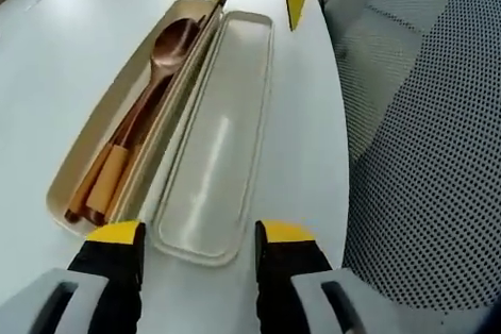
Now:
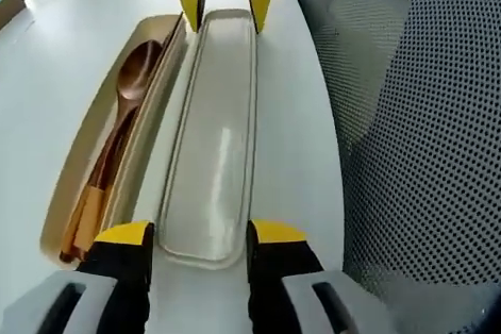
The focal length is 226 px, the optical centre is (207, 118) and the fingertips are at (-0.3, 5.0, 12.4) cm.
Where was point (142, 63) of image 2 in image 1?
[178, 37]
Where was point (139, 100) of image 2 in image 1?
[176, 69]
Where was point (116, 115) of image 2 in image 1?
[149, 79]
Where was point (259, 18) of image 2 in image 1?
[293, 14]
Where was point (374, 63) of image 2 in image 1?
[384, 85]
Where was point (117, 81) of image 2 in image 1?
[152, 49]
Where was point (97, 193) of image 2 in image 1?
[120, 152]
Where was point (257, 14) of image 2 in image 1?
[292, 9]
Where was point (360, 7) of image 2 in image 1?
[377, 34]
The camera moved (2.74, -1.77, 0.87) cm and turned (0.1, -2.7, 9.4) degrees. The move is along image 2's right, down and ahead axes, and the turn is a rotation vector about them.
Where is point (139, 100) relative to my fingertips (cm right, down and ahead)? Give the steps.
Match in image 1: (176, 69)
Lens distortion: small
With the camera's turn undone = (176, 69) rotated by (-0.1, 2.7, -9.4) degrees = (179, 75)
Parallax in x = 179 − 139 = 40 px
Pixels from centre = 179 − 207 = -28 px
Depth = (focal length × move right − pixels from centre × move ahead) ÷ parallax = (226 × 2.74 − (-28) × 0.87) ÷ 40 = (619.24 − (-24.36)) ÷ 40 = 643.6 ÷ 40 = 16.1 cm
Right of the camera = (x − centre x) × depth ÷ focal length = (139 − 207) × 16.1 ÷ 226 = -4.8 cm
Down from the camera = (y − centre y) × depth ÷ focal length = (100 − 118) × 16.1 ÷ 226 = -1.3 cm
From the fingertips = (right, down, depth) − fingertips = (-4.8, -1.3, 16.1) − (-0.3, 5.0, 12.4) = (-4.5, -6.3, 3.7) cm
Would the fingertips close on that exact spot? no
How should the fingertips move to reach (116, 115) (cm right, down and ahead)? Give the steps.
Match in image 1: (149, 79)
Lens distortion: too large to triangulate
Depth ≈ 16.8 cm
Right of the camera ≈ -7.1 cm
Down from the camera ≈ -0.2 cm
From the fingertips = (right, down, depth) − fingertips = (-7.1, -0.2, 16.8) − (-0.3, 5.0, 12.4) = (-6.8, -5.2, 4.4) cm
Would the fingertips close on that exact spot? no
